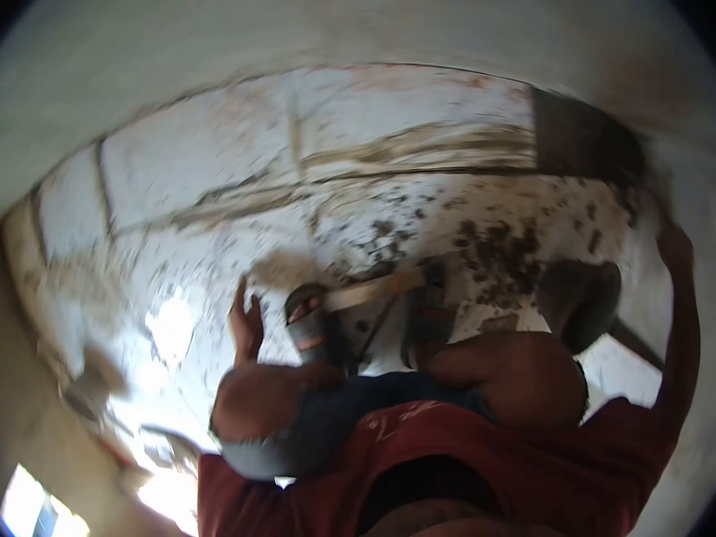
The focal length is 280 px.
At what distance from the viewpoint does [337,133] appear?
17.94 inches

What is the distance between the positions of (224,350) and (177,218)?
340 millimetres

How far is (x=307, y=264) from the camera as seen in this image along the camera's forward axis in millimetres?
546

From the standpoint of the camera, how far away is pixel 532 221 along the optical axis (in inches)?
21.10

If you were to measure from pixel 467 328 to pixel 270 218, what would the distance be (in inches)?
20.04

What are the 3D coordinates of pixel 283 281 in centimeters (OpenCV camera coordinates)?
(-15.3, 2.6, 55.7)

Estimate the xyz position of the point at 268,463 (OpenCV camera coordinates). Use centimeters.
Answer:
(-7.1, 15.5, 17.0)

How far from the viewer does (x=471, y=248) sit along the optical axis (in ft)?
1.792

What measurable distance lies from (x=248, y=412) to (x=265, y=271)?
0.387 metres

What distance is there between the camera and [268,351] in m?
0.614

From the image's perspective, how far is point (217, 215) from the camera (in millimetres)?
495

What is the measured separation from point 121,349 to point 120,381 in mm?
180

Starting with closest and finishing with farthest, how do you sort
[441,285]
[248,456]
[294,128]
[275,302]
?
[248,456] < [294,128] < [441,285] < [275,302]

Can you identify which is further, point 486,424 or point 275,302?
point 275,302

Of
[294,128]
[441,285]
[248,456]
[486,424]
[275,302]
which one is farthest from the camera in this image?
[275,302]

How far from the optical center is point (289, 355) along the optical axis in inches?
24.19

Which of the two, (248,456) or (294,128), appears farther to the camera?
(294,128)

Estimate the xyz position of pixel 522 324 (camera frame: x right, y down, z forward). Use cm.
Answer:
(44.1, 14.5, 62.9)

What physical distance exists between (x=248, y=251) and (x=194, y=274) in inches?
5.94

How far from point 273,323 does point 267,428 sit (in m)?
0.430

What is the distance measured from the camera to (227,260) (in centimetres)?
53.0

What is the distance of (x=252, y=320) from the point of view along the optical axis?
1.481ft

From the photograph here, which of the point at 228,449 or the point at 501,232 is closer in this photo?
the point at 228,449
